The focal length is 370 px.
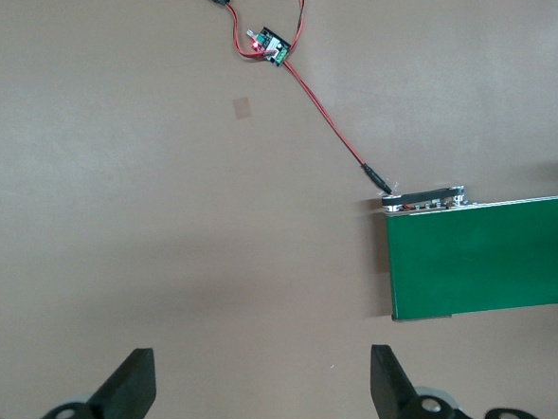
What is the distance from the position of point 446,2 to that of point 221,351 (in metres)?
0.633

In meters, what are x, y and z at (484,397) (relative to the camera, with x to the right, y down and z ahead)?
(0.340, 0.311, 0.588)

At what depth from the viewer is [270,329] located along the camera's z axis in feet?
1.951

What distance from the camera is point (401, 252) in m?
0.500

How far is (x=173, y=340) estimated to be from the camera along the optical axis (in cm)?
60.7

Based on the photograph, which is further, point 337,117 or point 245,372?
point 245,372

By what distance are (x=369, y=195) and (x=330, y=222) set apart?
0.072m

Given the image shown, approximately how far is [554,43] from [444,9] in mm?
165

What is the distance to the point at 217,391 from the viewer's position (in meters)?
0.613

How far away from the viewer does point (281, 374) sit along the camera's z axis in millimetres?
603

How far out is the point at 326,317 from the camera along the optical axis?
58.7cm

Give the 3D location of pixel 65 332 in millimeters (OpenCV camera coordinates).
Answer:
(-357, 206, 616)

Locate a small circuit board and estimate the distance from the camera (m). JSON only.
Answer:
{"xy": [271, 48], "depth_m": 0.533}

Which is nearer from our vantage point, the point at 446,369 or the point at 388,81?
the point at 388,81

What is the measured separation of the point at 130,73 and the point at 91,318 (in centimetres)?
39.8

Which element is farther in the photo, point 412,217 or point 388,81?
point 388,81

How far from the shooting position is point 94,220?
590 millimetres

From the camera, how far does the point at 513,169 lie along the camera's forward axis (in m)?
0.542
